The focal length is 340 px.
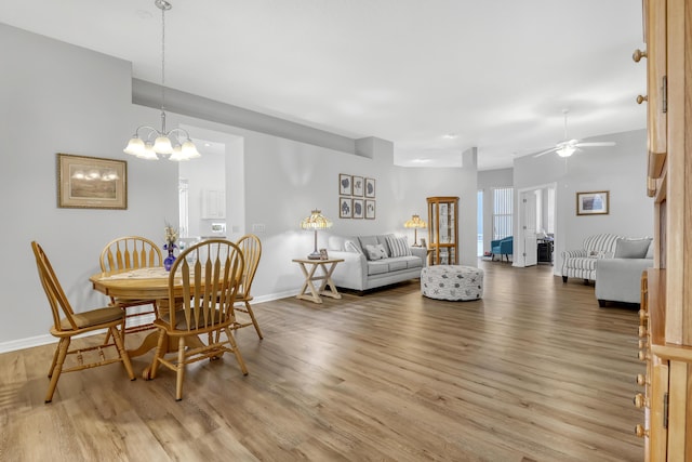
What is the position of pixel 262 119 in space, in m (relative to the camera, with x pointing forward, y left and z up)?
(5.52, 1.36, 1.80)

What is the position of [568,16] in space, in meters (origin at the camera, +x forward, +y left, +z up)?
(2.99, -1.95, 1.88)

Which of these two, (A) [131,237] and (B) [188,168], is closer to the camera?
(A) [131,237]

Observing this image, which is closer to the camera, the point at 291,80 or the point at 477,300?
the point at 291,80

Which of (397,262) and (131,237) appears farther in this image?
(397,262)

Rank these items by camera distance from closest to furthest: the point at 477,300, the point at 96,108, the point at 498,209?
the point at 96,108 → the point at 477,300 → the point at 498,209

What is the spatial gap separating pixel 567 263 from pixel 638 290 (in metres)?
2.28

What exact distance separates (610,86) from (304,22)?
413 cm

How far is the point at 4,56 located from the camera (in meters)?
3.12

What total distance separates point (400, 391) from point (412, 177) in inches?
252

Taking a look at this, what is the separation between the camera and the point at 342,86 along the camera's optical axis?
4492 millimetres

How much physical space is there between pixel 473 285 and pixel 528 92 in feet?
9.22

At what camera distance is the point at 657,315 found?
82 centimetres

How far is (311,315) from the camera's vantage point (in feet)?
14.1

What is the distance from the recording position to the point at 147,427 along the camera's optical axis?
190cm

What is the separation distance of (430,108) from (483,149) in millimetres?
3612

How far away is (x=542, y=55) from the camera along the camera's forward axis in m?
3.68

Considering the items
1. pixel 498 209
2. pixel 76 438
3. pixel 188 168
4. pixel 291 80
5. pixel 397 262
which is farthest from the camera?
pixel 498 209

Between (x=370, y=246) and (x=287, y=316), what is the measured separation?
237 centimetres

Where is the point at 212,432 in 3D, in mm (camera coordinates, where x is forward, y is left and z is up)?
(1856, 728, -1096)

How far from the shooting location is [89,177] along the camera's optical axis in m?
3.55

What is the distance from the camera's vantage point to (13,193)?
3.14 metres

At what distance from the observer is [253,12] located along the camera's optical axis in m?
2.93
